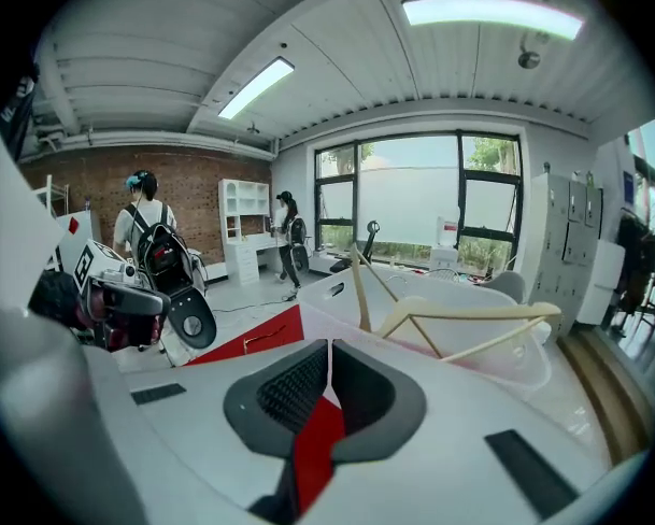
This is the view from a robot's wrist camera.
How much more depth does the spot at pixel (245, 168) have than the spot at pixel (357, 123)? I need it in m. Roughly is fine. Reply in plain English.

In this image, the spot at pixel (245, 168) is behind the spot at pixel (357, 123) by roughly 0.9 meters.

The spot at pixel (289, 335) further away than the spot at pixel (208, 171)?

no

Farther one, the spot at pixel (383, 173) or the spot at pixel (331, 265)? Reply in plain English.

From the camera's viewpoint, the farther of the spot at pixel (383, 173) and the spot at pixel (331, 265) is the spot at pixel (331, 265).

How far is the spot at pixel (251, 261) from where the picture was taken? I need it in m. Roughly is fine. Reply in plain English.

The camera's distance to the spot at pixel (251, 261) comes out to 2.9 meters.

